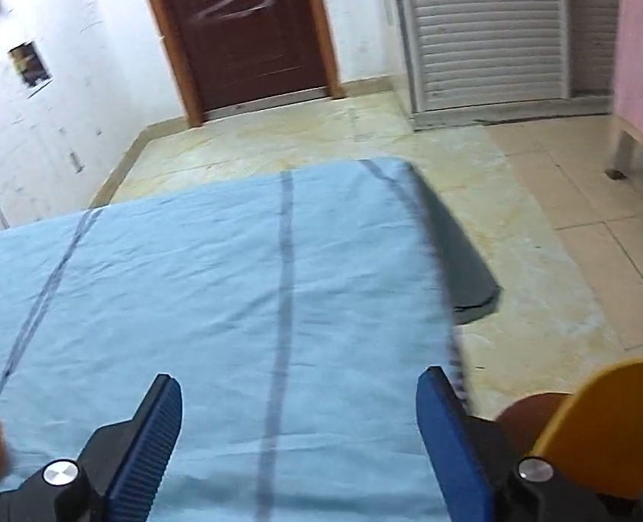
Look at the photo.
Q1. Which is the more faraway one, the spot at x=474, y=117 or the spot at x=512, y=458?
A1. the spot at x=474, y=117

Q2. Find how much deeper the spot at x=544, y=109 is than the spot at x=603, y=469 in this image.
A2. 1.58m

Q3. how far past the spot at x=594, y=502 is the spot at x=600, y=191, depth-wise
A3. 1.40m

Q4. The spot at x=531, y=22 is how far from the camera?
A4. 1.67m

